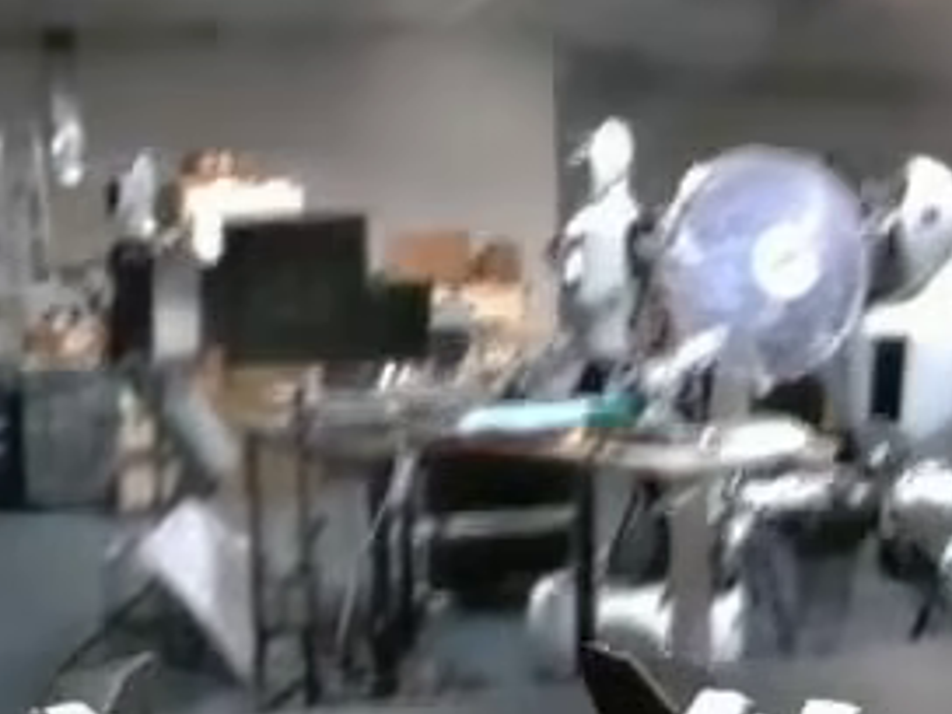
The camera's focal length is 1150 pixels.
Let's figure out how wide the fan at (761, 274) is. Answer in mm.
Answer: about 313 millimeters
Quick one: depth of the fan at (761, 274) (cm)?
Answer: about 174.3 centimeters
